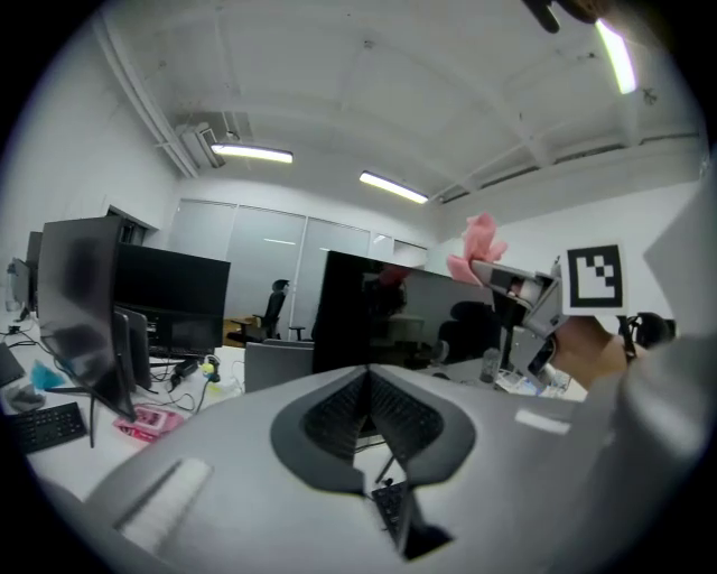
the monitor at pixel 381,320-the spot at pixel 335,157 closer to camera: the monitor at pixel 381,320
camera proximity the spot at pixel 492,344 vs the spot at pixel 334,215: the spot at pixel 492,344
the spot at pixel 207,321 camera distance: 0.54 metres
